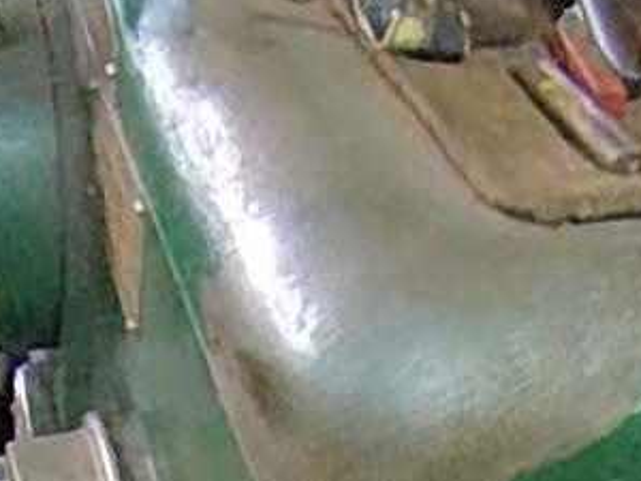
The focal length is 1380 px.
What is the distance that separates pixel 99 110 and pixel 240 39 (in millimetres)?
109

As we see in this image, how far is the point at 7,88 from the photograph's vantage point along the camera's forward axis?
1.891 feet

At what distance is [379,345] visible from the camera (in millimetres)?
313

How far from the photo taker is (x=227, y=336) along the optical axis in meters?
0.36

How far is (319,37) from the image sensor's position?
1.419 ft

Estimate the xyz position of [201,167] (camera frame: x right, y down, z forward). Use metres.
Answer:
(-0.034, -0.021, 0.393)

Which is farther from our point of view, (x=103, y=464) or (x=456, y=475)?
(x=103, y=464)

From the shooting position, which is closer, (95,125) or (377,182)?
(377,182)

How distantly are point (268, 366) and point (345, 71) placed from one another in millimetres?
116

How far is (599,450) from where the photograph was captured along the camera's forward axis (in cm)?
32.0

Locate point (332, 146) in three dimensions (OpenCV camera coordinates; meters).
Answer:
(0.003, -0.026, 0.376)

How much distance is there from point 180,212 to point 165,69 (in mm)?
61

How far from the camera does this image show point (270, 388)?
330 millimetres

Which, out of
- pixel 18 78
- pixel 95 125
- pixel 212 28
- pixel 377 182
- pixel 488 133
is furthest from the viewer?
pixel 18 78

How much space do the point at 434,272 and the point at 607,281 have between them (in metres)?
0.04

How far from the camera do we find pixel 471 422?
0.31 metres

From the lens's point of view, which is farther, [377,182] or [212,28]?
[212,28]

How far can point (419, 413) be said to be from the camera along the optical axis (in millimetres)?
305

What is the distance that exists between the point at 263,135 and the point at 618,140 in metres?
0.10

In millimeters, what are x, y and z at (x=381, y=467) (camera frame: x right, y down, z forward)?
(14, 51, 311)

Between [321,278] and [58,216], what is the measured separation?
256 mm

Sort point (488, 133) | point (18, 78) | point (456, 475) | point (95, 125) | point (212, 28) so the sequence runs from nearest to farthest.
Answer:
point (456, 475) < point (488, 133) < point (212, 28) < point (95, 125) < point (18, 78)

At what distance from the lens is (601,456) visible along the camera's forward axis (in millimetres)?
321
